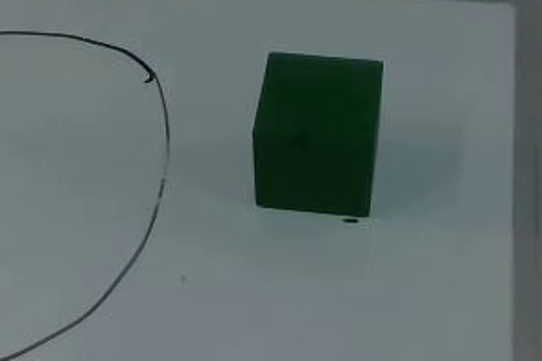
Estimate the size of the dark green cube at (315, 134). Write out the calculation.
Physical size ≈ 6.7 cm
Edges: (309, 213), (322, 57)
Size in the image = sqrt((322 - 309)^2 + (213 - 57)^2) = 157 px
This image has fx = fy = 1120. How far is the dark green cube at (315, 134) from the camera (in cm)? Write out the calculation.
Distance = focal length * physical size / size in the image = 1120 * 6.7 / 157 = 47.8 cm
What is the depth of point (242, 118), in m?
0.532
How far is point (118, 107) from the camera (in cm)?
54.3
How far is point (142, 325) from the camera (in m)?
0.456
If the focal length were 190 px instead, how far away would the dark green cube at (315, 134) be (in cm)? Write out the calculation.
Distance = focal length * physical size / size in the image = 190 * 6.7 / 157 = 8.1 cm
